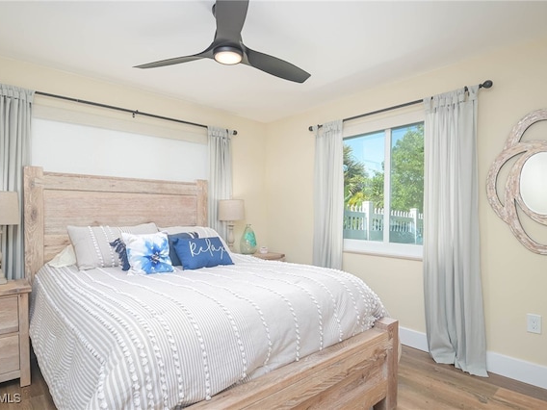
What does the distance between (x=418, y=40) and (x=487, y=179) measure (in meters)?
1.20

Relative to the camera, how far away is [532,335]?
2462 millimetres

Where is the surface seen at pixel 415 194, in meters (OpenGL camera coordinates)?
(1.36, 0.10, -3.22)

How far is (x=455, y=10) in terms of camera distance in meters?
2.12

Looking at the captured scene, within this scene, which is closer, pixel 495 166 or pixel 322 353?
pixel 322 353

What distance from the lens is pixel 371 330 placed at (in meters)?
2.10

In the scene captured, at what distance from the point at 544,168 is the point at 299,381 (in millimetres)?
2280

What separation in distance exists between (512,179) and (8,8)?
3652 millimetres

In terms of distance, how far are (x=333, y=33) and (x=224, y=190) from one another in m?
2.25

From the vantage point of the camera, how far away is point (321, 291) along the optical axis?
1902 millimetres

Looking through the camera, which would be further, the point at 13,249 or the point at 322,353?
the point at 13,249

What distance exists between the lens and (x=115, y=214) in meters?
3.14

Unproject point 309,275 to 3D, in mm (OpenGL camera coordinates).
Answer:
(229, -454, -2130)

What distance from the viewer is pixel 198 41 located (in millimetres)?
2481

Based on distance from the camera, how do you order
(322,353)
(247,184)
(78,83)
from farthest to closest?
(247,184) > (78,83) > (322,353)

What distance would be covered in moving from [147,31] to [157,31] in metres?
0.07

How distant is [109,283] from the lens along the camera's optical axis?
1.99 metres

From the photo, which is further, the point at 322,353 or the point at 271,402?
the point at 322,353

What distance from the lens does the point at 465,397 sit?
2225 mm

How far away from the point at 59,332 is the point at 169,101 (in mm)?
2715

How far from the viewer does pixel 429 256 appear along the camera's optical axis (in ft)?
9.66

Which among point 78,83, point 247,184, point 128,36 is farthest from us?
point 247,184

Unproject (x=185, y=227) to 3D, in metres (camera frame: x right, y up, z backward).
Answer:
(-0.90, -0.23, -3.33)
